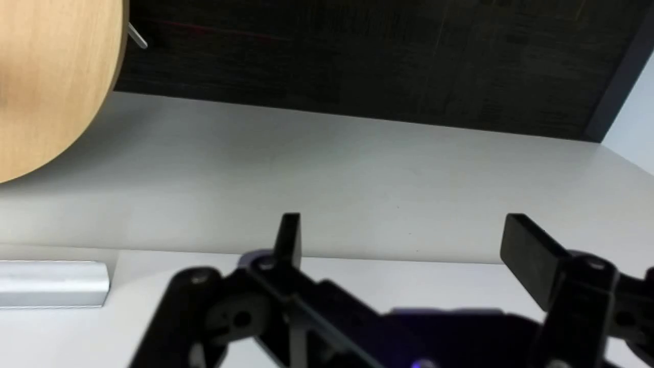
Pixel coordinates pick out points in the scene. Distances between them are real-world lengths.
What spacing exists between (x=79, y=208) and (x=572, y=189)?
1.13 meters

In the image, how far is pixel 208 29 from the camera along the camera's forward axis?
1.16 m

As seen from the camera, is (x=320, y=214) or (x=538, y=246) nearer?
(x=538, y=246)

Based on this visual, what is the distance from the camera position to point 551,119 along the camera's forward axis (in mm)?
1431

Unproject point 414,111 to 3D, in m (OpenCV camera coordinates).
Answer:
(0.312, -0.270, 1.373)

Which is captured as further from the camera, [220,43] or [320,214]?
[220,43]

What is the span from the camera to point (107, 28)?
1.781 feet

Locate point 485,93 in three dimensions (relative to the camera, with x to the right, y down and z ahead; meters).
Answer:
(0.568, -0.334, 1.365)

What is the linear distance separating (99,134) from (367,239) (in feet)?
2.25

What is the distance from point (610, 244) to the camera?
803 mm

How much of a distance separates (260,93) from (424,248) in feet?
2.69

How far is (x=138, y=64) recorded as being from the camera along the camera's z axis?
117.8cm

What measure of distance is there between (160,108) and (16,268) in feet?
2.17

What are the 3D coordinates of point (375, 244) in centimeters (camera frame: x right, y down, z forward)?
(8.6, 11.0, 69.9)

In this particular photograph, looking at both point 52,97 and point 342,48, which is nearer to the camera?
point 52,97

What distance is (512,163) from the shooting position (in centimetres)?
106.7

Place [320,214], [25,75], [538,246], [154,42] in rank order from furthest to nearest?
[154,42] → [320,214] → [25,75] → [538,246]

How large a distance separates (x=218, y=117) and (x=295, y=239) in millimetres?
991

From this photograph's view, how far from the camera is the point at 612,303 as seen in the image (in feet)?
0.30

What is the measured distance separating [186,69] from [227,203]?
2.192ft

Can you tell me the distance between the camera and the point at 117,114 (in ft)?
3.25

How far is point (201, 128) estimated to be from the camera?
987mm

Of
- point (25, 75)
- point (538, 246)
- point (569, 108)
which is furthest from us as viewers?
point (569, 108)
